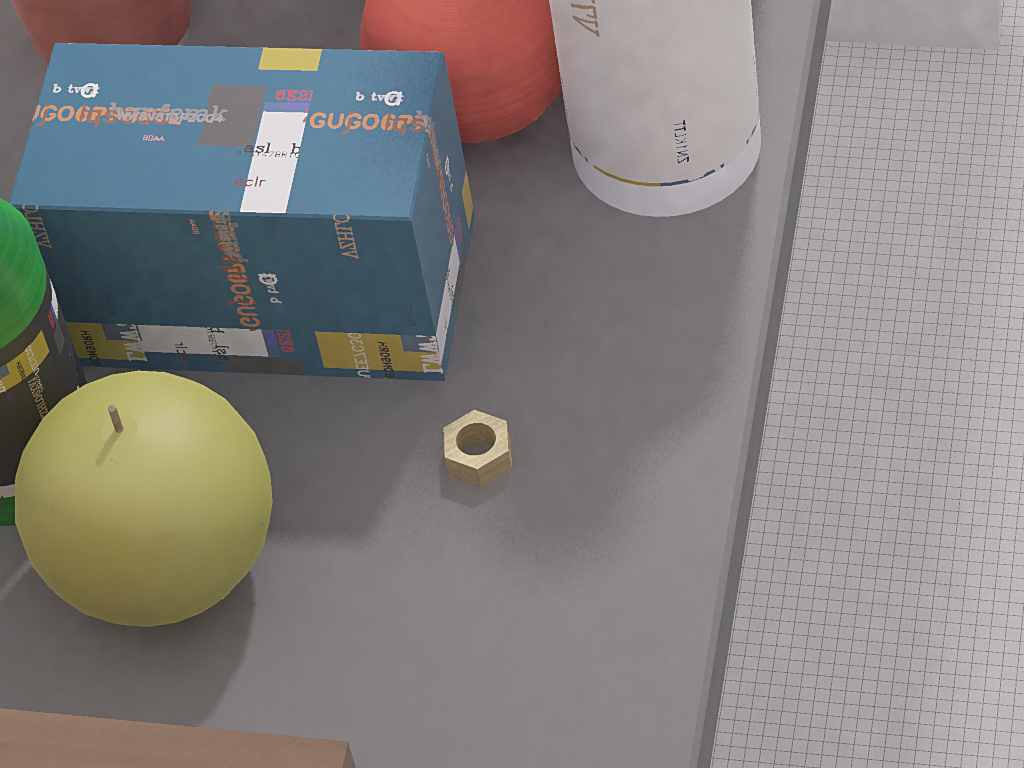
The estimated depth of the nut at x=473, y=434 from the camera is 100.6 cm.
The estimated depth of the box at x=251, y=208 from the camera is 97.1 cm.
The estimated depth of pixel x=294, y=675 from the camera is 96.6 cm.
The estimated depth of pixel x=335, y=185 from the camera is 97.2 cm.
